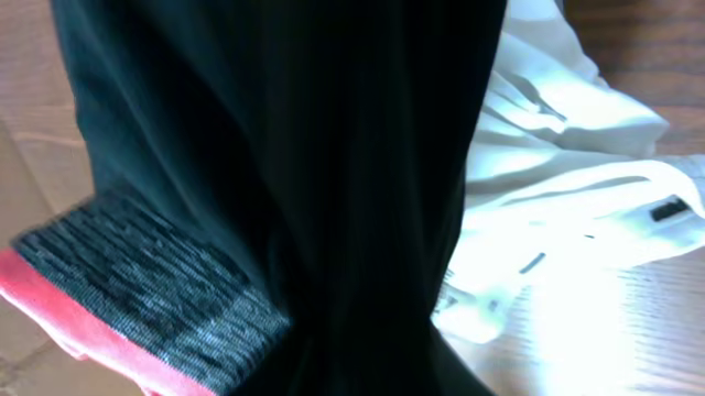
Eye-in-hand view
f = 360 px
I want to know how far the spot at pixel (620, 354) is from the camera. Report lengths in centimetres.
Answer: 25.3
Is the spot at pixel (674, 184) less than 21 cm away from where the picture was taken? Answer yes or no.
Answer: Yes.
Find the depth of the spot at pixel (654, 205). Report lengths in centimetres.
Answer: 12.8
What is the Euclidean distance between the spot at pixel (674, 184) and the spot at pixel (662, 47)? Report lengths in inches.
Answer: 3.7
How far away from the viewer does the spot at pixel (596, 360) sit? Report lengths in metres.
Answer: 0.263
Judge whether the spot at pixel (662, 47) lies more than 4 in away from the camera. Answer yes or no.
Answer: Yes.
